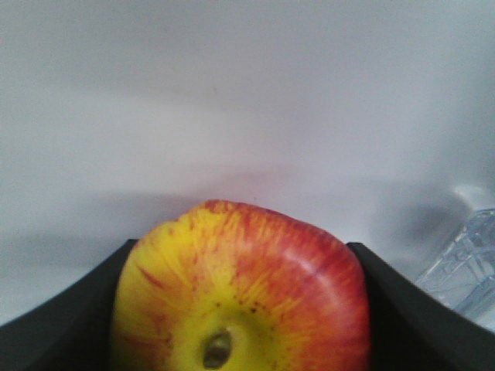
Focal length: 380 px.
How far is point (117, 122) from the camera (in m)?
0.114
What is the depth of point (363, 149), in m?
0.140
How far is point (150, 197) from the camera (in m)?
0.133
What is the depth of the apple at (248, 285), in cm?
8.8
